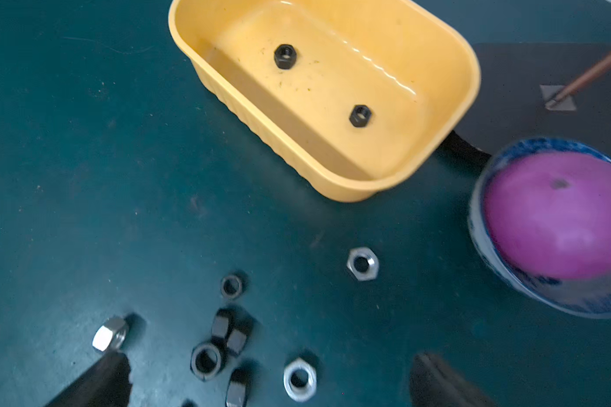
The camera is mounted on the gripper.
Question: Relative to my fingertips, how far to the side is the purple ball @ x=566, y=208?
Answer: right 187 mm

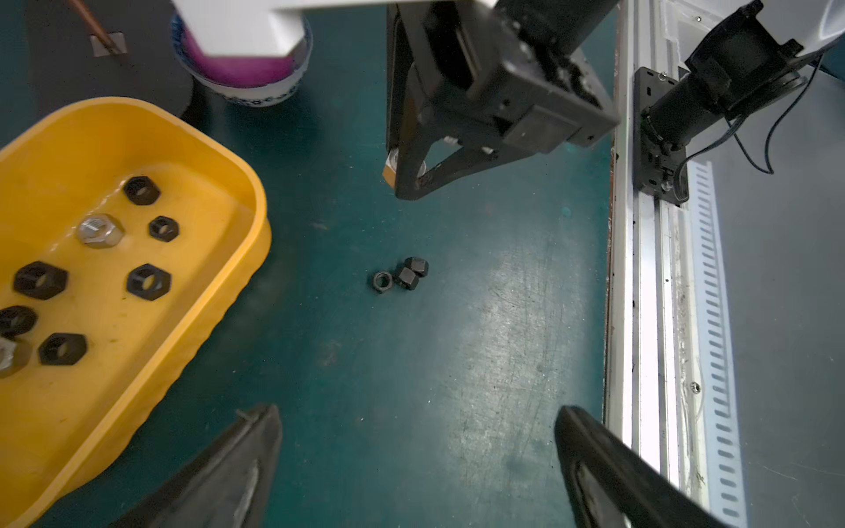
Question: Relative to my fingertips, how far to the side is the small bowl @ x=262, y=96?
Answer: left 137 mm

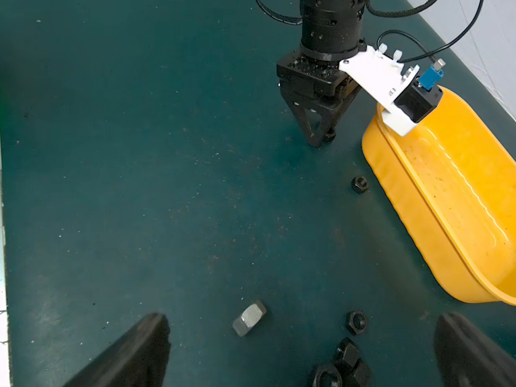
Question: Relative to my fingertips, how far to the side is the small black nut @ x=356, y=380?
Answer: right 48 mm

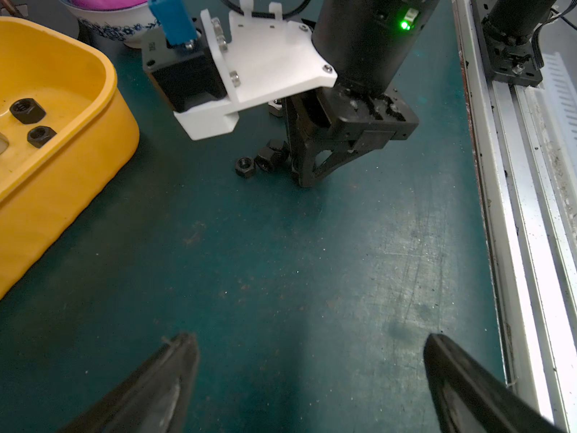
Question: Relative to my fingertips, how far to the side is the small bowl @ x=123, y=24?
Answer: left 190 mm

